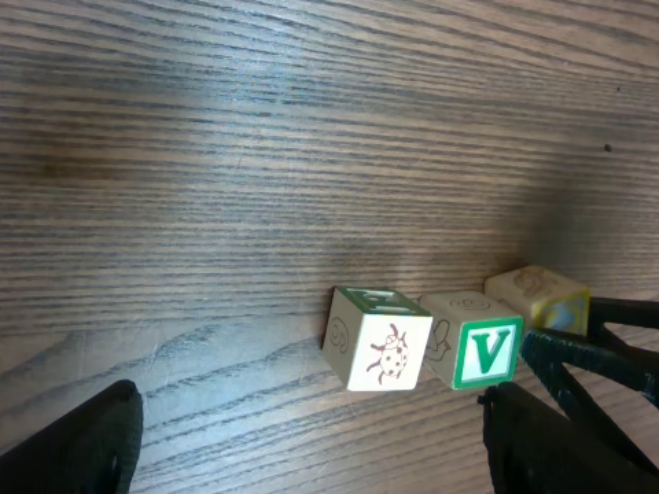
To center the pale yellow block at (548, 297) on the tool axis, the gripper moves 9.9 cm to the right and 2.7 cm down.
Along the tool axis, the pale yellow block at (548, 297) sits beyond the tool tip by 8.6 cm.
